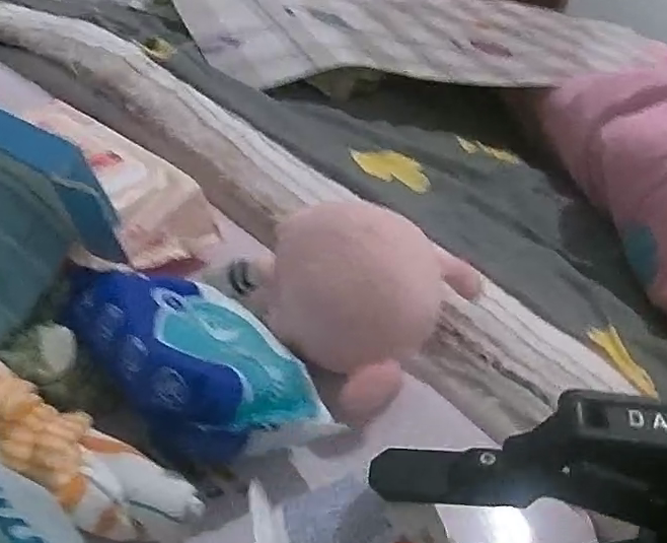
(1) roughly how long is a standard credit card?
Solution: about 8.6 cm
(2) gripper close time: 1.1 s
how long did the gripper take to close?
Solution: The gripper took 1.1 s to close.
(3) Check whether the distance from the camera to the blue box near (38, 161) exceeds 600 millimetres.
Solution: No.
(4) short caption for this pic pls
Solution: Round pink plush among packs and bedding
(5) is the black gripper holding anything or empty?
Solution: empty, not gripping anything
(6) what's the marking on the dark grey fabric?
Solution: It has scattered yellow patches printed on it.
